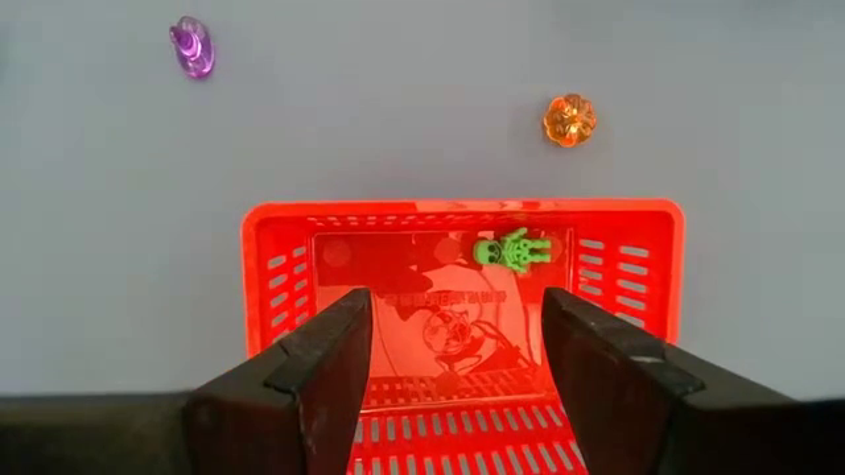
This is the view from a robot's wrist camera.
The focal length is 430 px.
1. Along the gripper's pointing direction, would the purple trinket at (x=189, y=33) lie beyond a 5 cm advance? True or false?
true
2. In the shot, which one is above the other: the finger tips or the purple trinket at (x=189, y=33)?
In the shot, the purple trinket at (x=189, y=33) is above the finger tips.
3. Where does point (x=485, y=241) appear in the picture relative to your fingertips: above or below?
Point (x=485, y=241) appears above the fingertips in the picture.
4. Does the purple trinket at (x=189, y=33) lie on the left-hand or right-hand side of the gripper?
left
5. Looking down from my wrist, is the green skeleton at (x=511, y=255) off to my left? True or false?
false
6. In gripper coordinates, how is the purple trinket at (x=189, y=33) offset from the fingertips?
Move 4.2 in to the left, 2.9 in up and 3.8 in forward.
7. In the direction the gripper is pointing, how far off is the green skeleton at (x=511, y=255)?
3.2 in from the fingertips.
